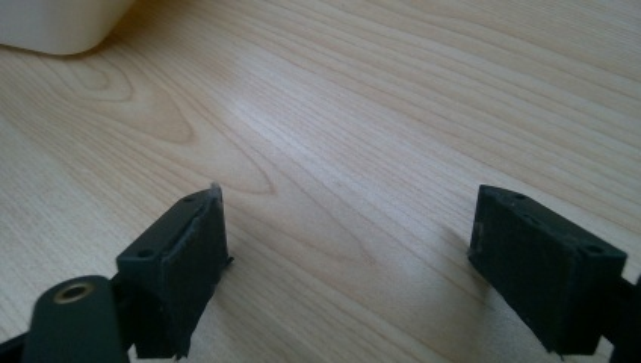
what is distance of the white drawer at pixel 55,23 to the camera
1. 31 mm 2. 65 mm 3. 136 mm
3.
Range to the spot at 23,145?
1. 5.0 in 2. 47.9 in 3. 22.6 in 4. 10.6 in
1.
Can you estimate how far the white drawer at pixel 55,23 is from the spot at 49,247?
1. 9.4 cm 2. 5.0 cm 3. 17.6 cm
1.
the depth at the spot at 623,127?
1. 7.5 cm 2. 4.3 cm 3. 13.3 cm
3.
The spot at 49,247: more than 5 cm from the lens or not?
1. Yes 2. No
1.
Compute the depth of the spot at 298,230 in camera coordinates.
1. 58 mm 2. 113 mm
2.
